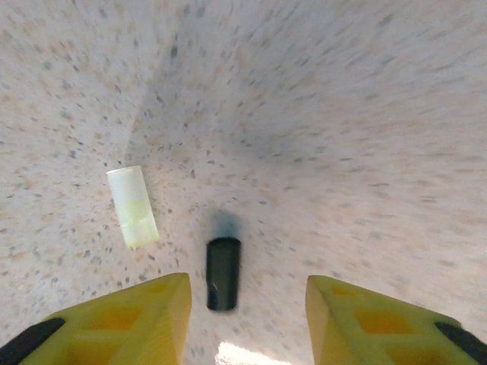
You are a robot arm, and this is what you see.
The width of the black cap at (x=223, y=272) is 15 millimetres.
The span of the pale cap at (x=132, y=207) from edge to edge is 16 millimetres.
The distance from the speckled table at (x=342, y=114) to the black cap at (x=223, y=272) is 90 millimetres.
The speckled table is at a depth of 135 millimetres.
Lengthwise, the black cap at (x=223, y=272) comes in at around 33 millimetres.
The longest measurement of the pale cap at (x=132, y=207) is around 38 millimetres.
